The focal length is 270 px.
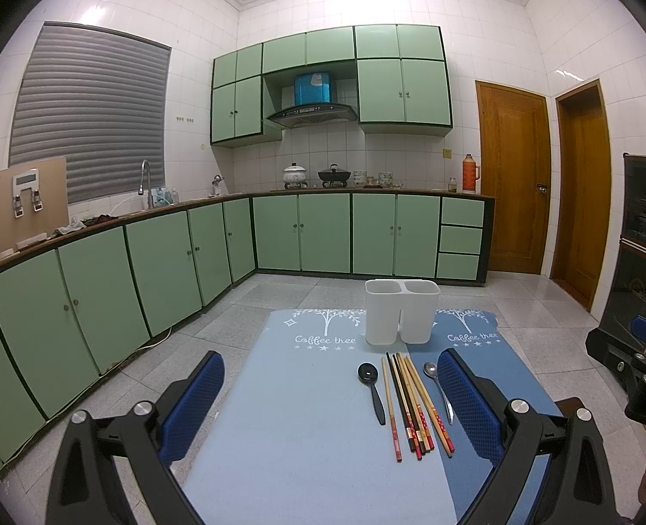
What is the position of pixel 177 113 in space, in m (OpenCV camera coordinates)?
(-1.352, -1.392, 1.901)

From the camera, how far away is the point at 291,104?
2499 mm

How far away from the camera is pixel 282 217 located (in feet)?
7.68

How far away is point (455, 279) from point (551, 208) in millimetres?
1521

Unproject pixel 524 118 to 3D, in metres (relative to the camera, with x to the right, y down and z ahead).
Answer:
(2.070, -1.540, 1.852)

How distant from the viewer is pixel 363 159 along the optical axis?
8.198ft

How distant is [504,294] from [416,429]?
209.8 centimetres

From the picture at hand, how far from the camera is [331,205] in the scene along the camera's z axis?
2.19 metres

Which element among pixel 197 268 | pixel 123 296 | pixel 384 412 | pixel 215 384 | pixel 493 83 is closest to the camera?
pixel 215 384

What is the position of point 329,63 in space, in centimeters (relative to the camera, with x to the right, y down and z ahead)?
(4.7, -180.1, 189.8)

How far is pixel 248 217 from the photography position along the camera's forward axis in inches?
93.52

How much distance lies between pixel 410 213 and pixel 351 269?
70.6 centimetres

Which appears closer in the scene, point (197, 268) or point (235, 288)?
point (197, 268)

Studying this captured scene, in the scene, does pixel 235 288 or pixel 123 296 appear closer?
pixel 123 296

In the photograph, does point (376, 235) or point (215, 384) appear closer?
point (215, 384)

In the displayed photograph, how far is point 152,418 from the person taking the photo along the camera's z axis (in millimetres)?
60

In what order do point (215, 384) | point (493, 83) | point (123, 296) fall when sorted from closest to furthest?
1. point (215, 384)
2. point (123, 296)
3. point (493, 83)

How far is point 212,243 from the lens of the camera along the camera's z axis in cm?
185.2

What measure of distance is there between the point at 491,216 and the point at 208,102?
115.62 inches

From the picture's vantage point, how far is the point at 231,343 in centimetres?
141.4

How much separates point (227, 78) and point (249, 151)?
92.7 cm

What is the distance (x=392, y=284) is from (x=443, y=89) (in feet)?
6.80

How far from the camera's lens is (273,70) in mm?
2020
